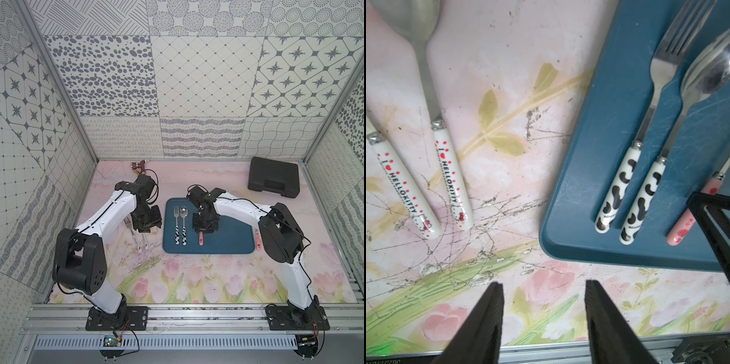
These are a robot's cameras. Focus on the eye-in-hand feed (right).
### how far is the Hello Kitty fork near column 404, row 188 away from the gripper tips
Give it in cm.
12.1

